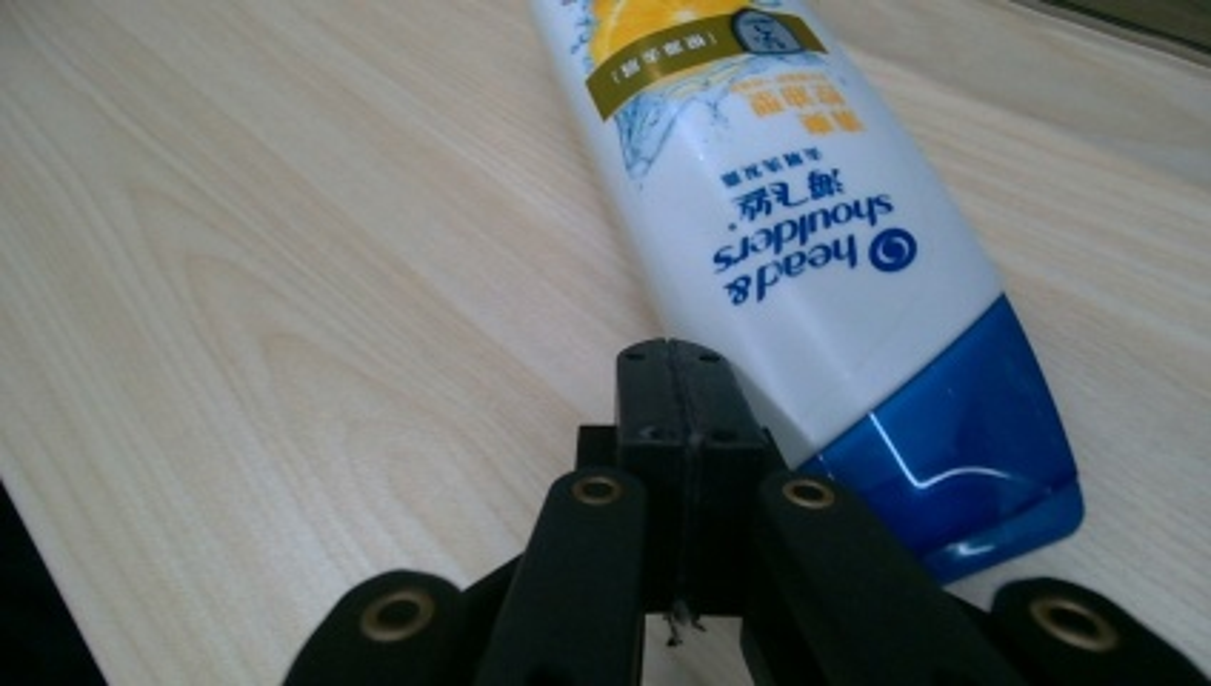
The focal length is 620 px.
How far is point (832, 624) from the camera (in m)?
0.051
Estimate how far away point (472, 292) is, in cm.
15.2
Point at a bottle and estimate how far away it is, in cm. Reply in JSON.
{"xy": [818, 267], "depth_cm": 11.1}
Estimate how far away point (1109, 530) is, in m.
0.107
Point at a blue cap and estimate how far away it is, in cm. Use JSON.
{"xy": [952, 458], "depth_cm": 9.9}
